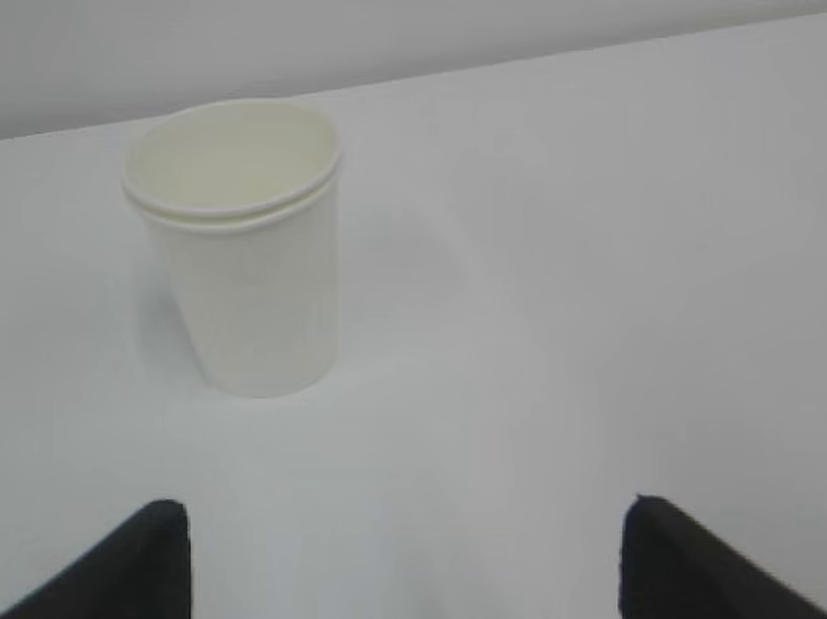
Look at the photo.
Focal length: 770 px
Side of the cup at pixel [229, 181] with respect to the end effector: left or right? Left
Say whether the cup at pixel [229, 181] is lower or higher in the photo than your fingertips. Higher
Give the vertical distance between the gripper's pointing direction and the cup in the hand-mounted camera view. Up: 33 millimeters
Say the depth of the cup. 279 millimeters
